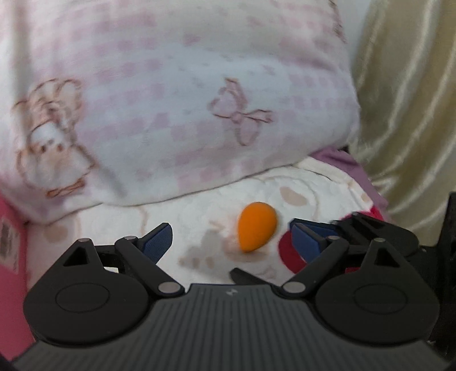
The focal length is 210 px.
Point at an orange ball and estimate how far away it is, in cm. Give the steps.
Location: (257, 224)
Endpoints: (257, 202), (257, 248)
Size in pixels = 248 - 202 = 46 px
Real size ~ 4.8 cm
Distance = focal length * real size / size in pixels = 210 * 4.8 / 46 = 21.9 cm
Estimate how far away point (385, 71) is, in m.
0.46
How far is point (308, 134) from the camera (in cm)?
28.4
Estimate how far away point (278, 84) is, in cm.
23.7
